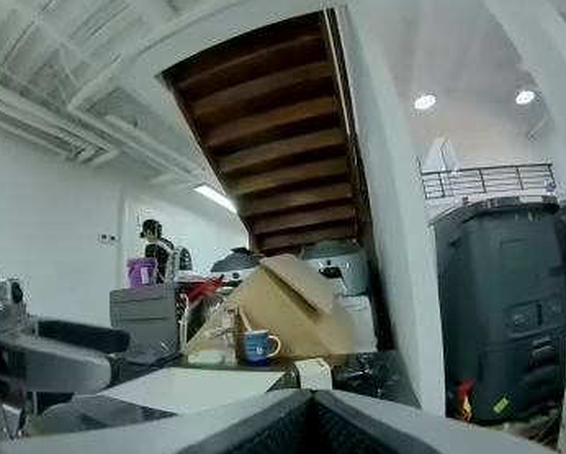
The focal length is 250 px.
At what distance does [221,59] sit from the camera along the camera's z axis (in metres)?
1.700

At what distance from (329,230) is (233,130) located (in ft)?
4.581

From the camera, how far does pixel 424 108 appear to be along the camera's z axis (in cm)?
505.3

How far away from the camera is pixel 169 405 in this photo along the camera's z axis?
395 millimetres

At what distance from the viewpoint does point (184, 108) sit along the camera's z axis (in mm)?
1912

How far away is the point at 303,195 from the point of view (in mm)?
2437

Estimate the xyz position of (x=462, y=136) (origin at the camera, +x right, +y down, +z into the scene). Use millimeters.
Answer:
(4062, -2266, 4848)

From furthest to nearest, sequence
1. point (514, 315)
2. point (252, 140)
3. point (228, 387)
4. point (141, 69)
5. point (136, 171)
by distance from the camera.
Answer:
point (136, 171)
point (252, 140)
point (141, 69)
point (514, 315)
point (228, 387)

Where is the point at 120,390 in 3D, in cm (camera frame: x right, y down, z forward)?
(-41.2, 37.5, 47.2)

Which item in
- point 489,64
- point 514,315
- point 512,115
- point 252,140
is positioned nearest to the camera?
point 514,315

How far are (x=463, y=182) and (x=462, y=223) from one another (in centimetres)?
522.2

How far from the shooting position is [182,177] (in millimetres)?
3095

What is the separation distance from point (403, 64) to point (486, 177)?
309.1 cm

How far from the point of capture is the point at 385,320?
1.926 m

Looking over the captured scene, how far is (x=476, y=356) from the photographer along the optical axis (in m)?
0.696

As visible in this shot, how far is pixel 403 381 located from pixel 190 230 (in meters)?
3.747

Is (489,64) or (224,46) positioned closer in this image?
(224,46)

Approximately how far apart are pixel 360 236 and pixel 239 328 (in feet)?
6.951

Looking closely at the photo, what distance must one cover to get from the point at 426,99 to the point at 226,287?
19.280 ft

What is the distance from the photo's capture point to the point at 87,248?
87.74 inches

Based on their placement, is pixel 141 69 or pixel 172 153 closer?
pixel 141 69

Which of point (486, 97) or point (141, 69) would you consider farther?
point (486, 97)

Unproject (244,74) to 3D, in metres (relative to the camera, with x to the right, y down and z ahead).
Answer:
(-0.306, -1.151, 1.784)
